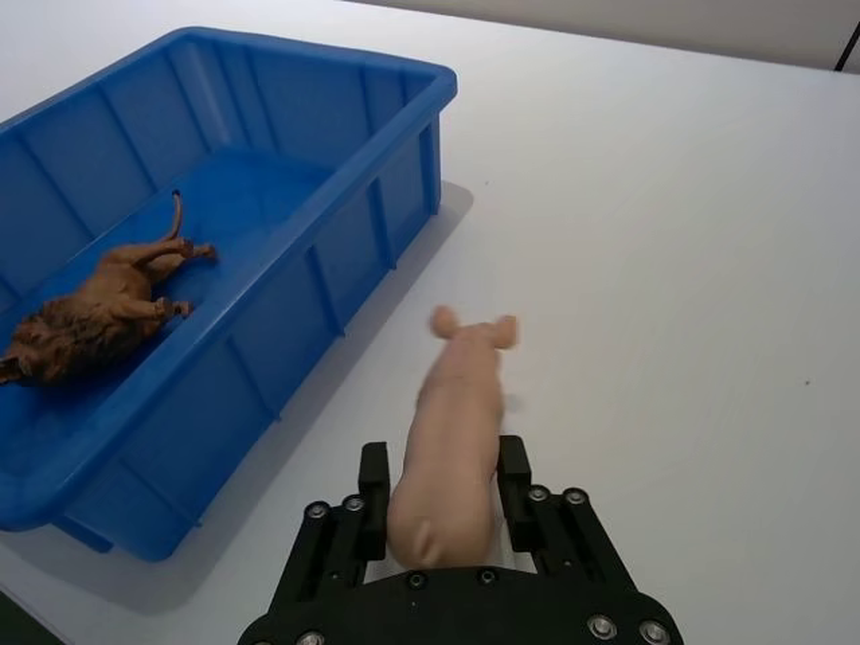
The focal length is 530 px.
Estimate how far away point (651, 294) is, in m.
0.25
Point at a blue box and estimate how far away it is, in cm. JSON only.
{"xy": [324, 61], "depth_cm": 27.2}
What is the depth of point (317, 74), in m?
0.28
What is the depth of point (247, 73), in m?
0.30
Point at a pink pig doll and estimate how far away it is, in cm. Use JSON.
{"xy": [457, 430], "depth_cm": 16.2}
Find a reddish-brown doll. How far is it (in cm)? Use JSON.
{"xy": [94, 316], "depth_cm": 21.0}
